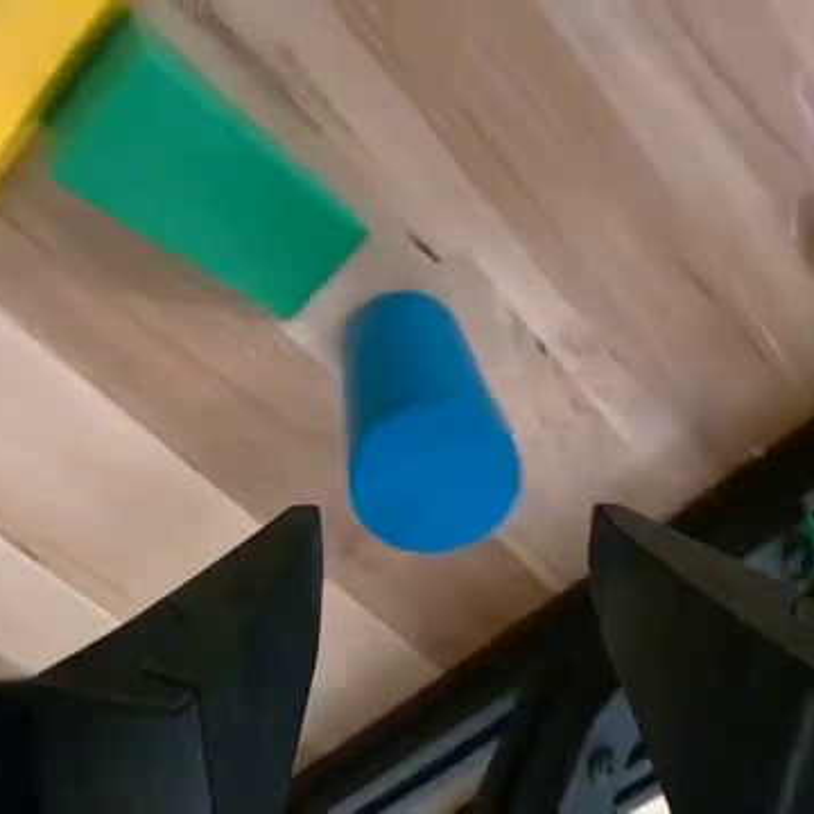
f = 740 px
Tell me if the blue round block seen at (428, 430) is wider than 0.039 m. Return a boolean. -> false
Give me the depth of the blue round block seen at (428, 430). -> 13 cm
